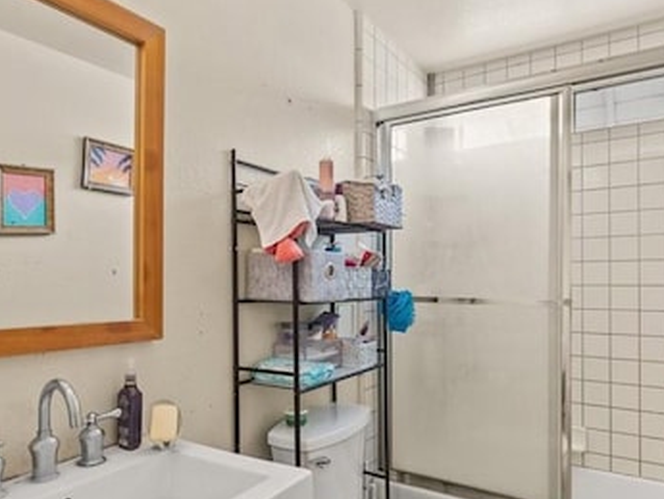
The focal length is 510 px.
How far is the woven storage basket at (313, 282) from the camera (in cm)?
147.7
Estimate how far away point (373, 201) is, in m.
1.644
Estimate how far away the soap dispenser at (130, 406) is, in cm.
113.1
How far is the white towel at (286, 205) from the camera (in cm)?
136.0
